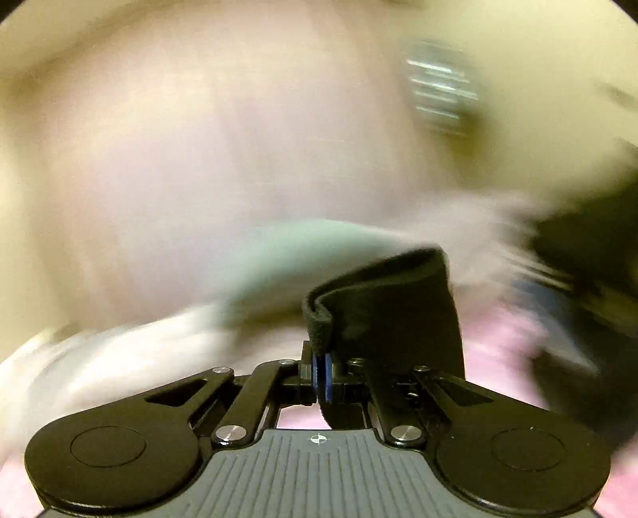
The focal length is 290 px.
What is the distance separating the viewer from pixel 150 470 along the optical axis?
4.3cm

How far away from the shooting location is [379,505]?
4.0cm

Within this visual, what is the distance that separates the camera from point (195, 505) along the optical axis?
3.8 centimetres

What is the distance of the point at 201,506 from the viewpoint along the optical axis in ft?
0.124

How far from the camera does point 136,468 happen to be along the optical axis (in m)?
0.042

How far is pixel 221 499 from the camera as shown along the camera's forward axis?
40mm

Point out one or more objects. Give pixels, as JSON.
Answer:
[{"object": "dark fabric cuff", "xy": [394, 311]}]

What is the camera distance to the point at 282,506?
40 millimetres
